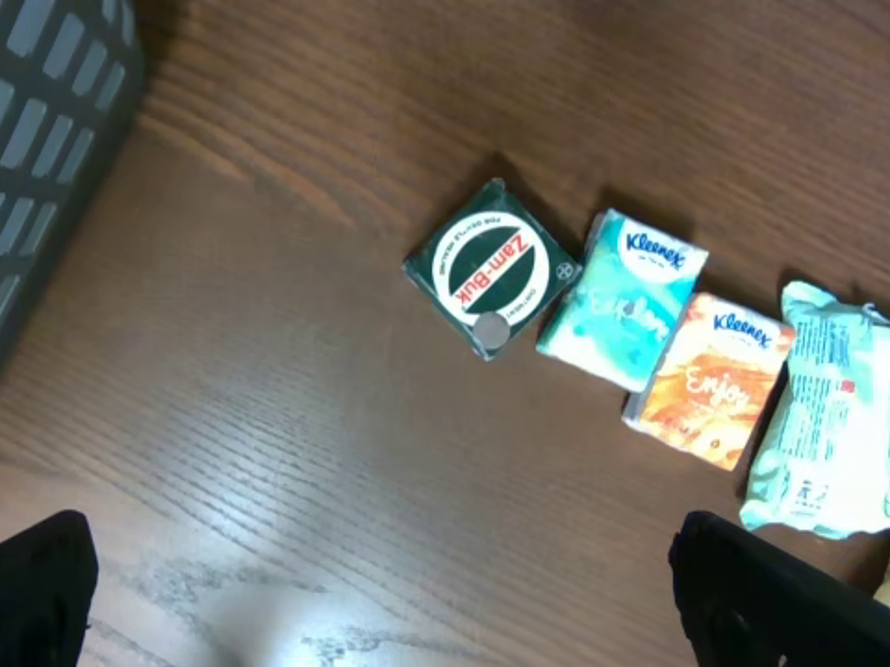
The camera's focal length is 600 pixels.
### Quick question, how long is the teal tissue pack?
72 mm

### How wide is the teal tissue pack where the fingers would close on it?
50 mm

### Estimate how far from the lens the teal tissue pack is.
280 mm

